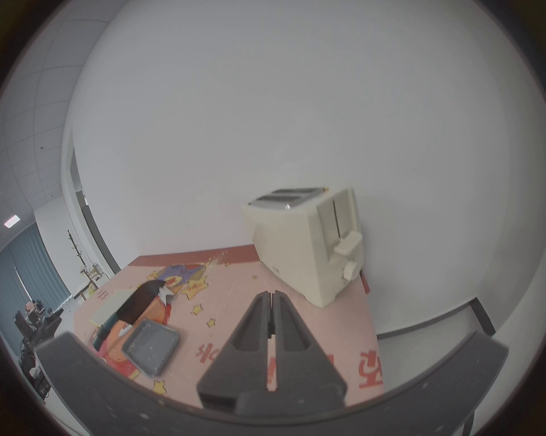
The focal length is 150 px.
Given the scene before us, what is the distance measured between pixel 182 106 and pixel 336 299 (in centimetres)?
63.0

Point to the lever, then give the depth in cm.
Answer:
[347, 244], 19.1 cm

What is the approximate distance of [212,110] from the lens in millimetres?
339

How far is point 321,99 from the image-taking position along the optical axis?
10.84 inches

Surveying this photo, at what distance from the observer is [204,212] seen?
1.577 ft

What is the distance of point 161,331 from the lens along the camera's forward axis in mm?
212

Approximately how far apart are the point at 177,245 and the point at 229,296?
0.463m

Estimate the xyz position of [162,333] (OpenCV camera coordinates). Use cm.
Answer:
(-22.8, 24.0, 20.8)

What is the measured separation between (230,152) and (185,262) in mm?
431

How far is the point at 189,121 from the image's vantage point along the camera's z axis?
363 millimetres

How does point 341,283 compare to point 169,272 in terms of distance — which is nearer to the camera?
point 341,283

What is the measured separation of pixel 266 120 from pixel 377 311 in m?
0.809

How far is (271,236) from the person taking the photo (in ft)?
0.789

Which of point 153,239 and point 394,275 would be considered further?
point 153,239

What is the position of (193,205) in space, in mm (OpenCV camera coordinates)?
(-282, -43, 480)

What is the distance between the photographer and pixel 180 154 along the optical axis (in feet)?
1.361

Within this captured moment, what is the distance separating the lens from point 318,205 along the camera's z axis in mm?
172
